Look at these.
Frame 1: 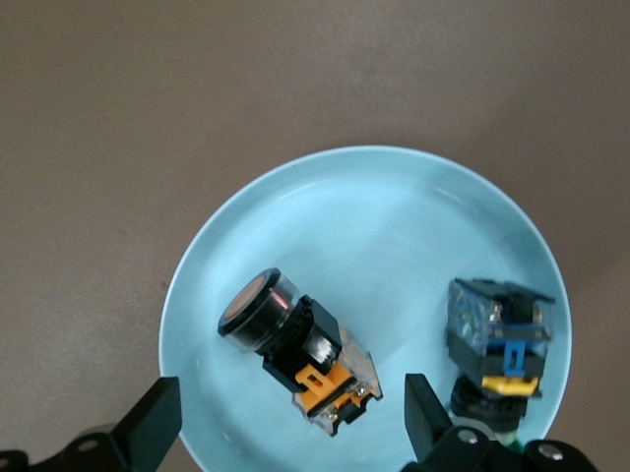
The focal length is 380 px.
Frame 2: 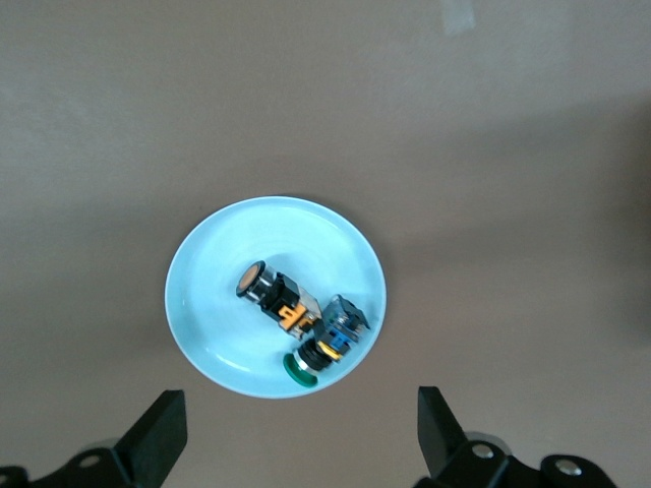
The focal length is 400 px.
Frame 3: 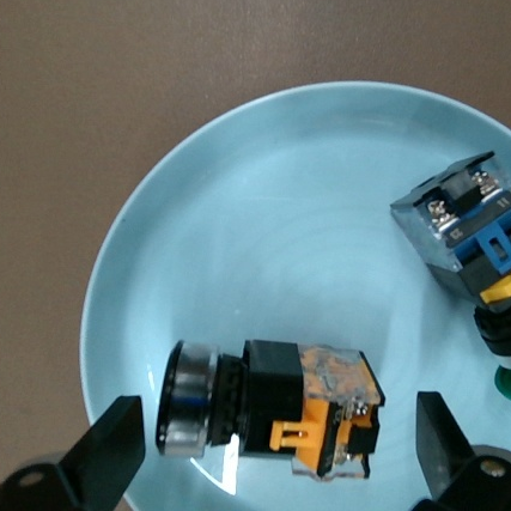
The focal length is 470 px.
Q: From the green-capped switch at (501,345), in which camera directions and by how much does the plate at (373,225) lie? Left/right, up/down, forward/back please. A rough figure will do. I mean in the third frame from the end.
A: 2 inches to the left, 2 inches up, 1 inch forward.
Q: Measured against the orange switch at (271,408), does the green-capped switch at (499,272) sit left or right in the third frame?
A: Right.
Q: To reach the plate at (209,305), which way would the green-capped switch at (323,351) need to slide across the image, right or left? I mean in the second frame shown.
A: Left.
